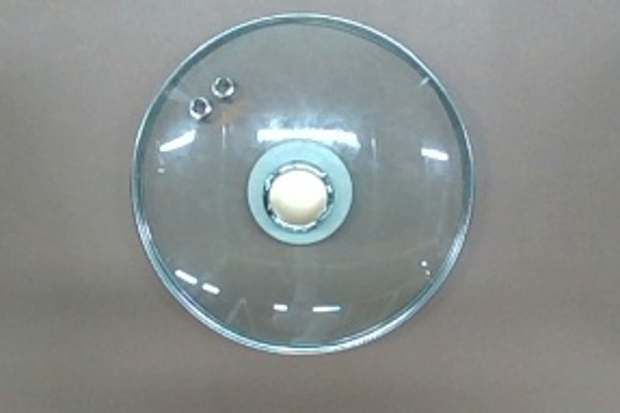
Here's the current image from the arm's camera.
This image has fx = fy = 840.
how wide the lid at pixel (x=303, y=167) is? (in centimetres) 23.9cm.
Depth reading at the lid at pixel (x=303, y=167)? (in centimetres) 56.3cm.
